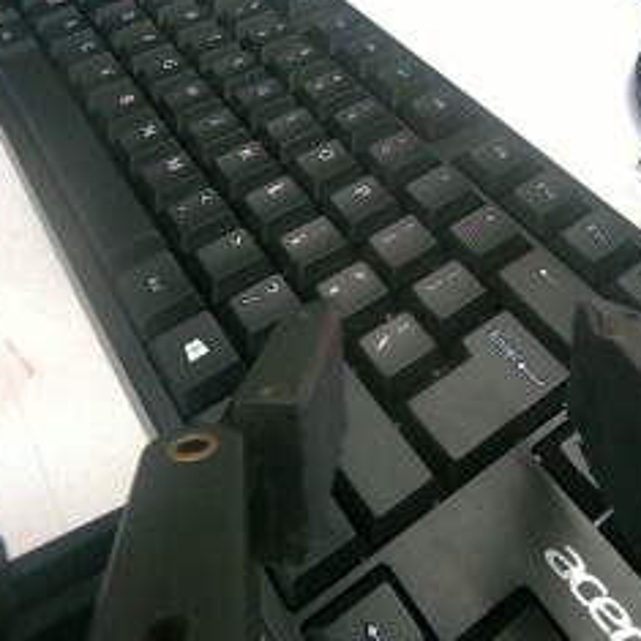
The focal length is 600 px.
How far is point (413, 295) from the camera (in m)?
0.144
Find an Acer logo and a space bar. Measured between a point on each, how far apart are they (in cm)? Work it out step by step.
Acer logo: pixel (587, 590), depth ≈ 11.0 cm
Space bar: pixel (115, 225), depth ≈ 16.1 cm
Offset across the image ≈ 13.6 cm
Depth offset = 16.1 - 11.0 = 5.1 cm
Distance = √(offset across the image² + depth offset²) = √(13.6² + 5.1²) = 14.5 cm
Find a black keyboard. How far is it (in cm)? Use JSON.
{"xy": [271, 170], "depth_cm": 16.9}
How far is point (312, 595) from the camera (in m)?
0.111
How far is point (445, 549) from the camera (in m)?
0.115
